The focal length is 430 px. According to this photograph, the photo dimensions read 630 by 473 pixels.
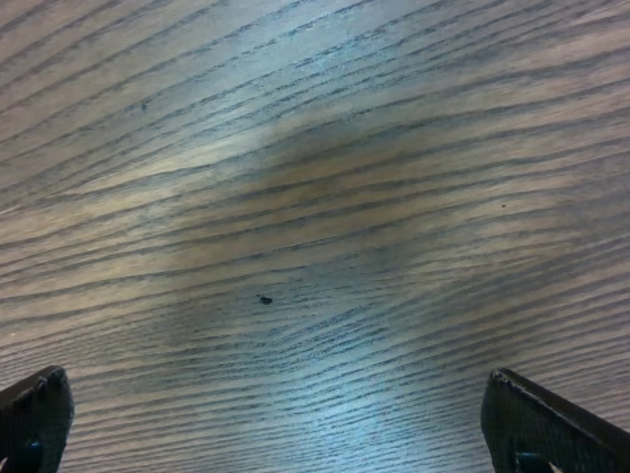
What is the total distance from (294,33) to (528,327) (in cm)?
13.1

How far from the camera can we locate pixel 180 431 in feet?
0.570

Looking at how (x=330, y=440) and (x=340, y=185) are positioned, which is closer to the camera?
(x=340, y=185)

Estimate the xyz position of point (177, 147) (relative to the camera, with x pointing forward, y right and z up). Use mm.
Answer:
(146, -49, 31)

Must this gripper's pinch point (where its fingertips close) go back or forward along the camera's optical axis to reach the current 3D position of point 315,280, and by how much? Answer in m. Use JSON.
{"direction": "forward", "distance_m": 0.063}

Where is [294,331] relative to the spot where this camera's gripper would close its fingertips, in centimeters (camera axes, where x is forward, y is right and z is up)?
(6.8, 0.1, -0.2)

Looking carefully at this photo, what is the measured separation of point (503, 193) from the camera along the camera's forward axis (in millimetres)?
149

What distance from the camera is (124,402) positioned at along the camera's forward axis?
17.1cm

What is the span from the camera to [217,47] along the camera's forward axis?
5.46 inches

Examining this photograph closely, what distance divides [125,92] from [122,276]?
68mm

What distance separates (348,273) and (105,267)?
0.303 feet

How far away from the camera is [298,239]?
0.505 ft

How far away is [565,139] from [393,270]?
0.069 m

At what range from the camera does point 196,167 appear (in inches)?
5.82

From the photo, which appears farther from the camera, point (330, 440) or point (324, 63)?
point (330, 440)

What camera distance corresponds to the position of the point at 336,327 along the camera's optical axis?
162 mm

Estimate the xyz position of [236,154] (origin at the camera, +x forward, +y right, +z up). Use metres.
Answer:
(0.147, -0.027, 0.029)

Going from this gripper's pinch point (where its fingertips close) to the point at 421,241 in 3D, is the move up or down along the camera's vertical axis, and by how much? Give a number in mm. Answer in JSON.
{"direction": "up", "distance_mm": 33}

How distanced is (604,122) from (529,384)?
100 mm

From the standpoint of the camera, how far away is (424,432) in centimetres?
17.2

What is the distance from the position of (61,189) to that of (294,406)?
0.404ft

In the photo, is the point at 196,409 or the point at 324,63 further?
the point at 196,409

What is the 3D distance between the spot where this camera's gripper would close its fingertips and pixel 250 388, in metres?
0.080

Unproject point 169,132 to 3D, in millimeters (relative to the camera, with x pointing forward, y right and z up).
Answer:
(145, -51, 37)

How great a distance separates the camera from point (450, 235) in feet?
0.502
